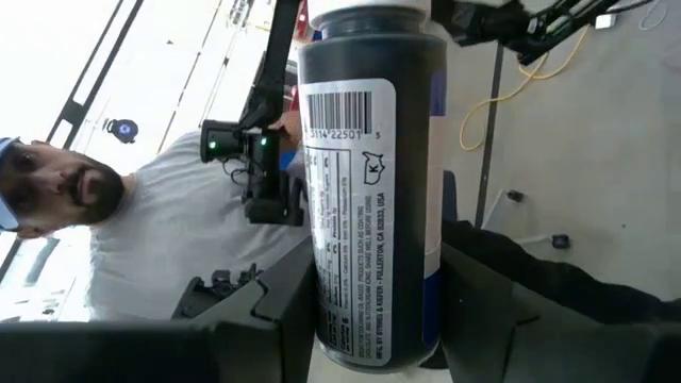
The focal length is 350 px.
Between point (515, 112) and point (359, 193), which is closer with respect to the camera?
point (359, 193)

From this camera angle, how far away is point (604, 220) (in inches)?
51.10

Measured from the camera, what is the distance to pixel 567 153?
1563 millimetres

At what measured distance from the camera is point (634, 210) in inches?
47.65

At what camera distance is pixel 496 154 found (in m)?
2.076

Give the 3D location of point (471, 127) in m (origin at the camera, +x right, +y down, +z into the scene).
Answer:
(0.931, -0.473, 2.459)

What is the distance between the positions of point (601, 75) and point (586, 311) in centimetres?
112.2

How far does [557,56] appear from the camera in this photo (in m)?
1.826

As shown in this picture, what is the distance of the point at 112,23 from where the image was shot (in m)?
2.249

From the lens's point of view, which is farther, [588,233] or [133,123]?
[133,123]

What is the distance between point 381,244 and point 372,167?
1.8 cm

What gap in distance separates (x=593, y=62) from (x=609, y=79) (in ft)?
0.522

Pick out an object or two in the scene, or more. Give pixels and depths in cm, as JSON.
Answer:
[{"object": "bottle", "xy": [366, 182], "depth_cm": 7.6}]

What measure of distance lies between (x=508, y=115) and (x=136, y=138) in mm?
2969

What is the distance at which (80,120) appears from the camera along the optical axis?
2.194 m

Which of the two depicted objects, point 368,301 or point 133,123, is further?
point 133,123

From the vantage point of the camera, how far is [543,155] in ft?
5.607

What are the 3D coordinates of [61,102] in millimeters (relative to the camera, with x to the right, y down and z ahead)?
(-1773, -576, 2173)
